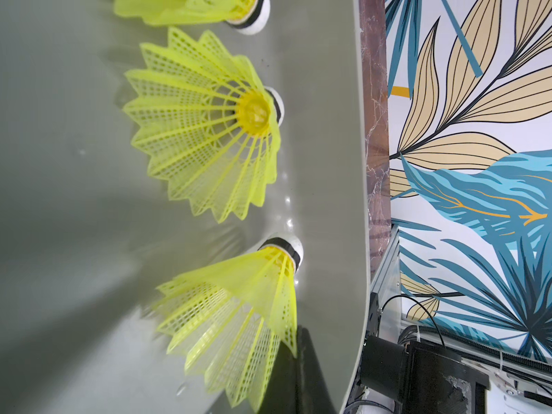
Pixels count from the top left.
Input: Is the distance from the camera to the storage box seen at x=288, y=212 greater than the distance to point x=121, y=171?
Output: yes
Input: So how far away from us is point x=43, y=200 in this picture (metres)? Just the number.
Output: 0.083
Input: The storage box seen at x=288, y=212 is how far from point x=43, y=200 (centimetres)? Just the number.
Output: 13.6
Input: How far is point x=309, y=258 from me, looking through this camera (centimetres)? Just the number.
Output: 19.5
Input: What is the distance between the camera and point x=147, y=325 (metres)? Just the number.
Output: 0.111
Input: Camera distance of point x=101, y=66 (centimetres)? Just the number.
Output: 9.1
